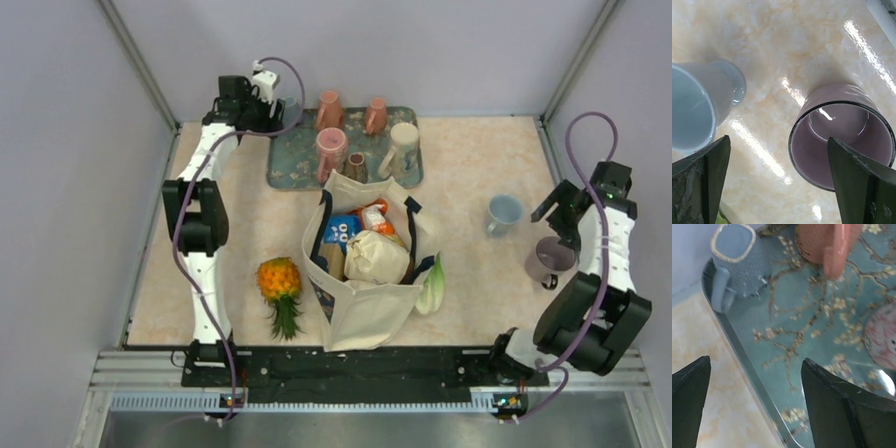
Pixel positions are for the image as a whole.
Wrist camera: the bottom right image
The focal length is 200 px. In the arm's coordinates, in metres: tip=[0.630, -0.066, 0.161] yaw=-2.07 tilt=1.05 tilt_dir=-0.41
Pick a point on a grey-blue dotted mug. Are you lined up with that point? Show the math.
Grey-blue dotted mug: at (737, 261)
Going straight down, the gripper lands at: (767, 367)
Error right in the picture ~ -0.021 m
Error up in the picture ~ 0.099 m
Picture right, in the arm's axes = (cos(yaw), sin(yaw)) = (cos(-2.07), sin(-2.07)) = (-0.479, -0.878)
Picture up, in the arm's axes = (-sin(yaw), cos(yaw)) = (0.878, -0.479)
Move = error right * picture right + error up * picture up = -0.021 * (-0.479, -0.878) + 0.099 * (0.878, -0.479) = (0.097, -0.029) m
Target = tip + move = (0.630, -0.066) + (0.097, -0.029) = (0.727, -0.095) m
Distance to move = sqrt(0.097**2 + (-0.029)**2) = 0.101 m
Lined up (within 0.02 m)? 0.101 >= 0.02, so no
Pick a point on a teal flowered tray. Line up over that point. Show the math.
Teal flowered tray: at (739, 351)
Going straight down, the gripper lands at: (767, 367)
Error right in the picture ~ -0.035 m
Error up in the picture ~ 0.021 m
Picture right, in the arm's axes = (cos(yaw), sin(yaw)) = (cos(-2.07), sin(-2.07)) = (-0.479, -0.878)
Picture up, in the arm's axes = (-sin(yaw), cos(yaw)) = (0.878, -0.479)
Move = error right * picture right + error up * picture up = -0.035 * (-0.479, -0.878) + 0.021 * (0.878, -0.479) = (0.035, 0.021) m
Target = tip + move = (0.630, -0.066) + (0.035, 0.021) = (0.665, -0.045) m
Distance to move = sqrt(0.035**2 + 0.021**2) = 0.041 m
Already lined up (within 0.02 m)? 0.041 >= 0.02, so no
